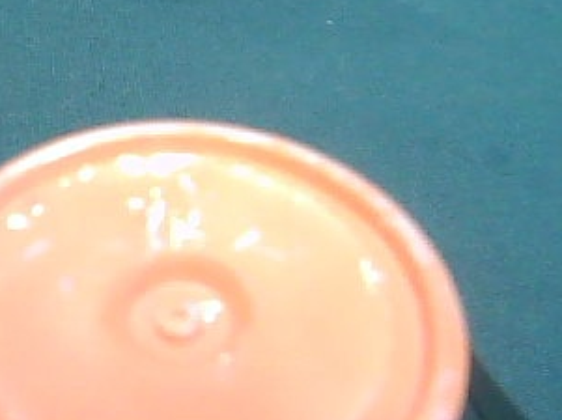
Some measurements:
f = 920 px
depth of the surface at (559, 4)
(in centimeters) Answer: roughly 56.8 centimetres
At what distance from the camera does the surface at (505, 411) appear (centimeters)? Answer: roughly 10.0 centimetres
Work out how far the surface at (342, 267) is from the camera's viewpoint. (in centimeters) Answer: roughly 8.9 centimetres
